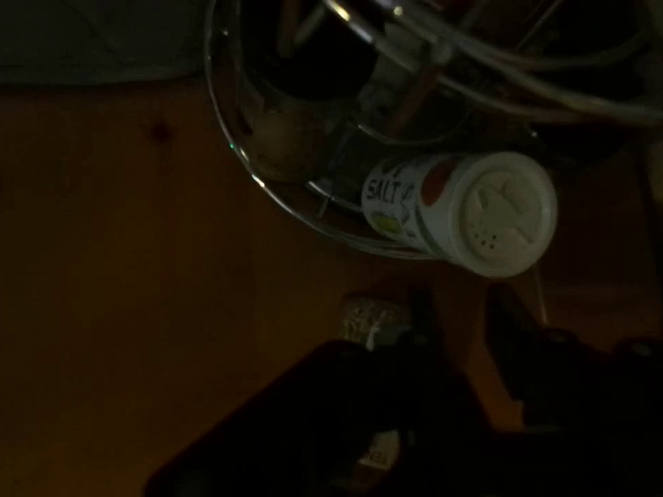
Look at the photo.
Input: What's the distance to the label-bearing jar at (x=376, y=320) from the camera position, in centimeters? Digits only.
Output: 21.2
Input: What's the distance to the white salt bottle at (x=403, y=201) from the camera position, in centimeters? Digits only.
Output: 18.6
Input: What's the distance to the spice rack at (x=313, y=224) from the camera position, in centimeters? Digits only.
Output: 22.7
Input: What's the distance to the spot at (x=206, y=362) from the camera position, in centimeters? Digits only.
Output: 23.0
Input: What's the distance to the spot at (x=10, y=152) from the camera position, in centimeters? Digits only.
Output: 23.6
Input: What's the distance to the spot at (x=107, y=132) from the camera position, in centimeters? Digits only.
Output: 24.6
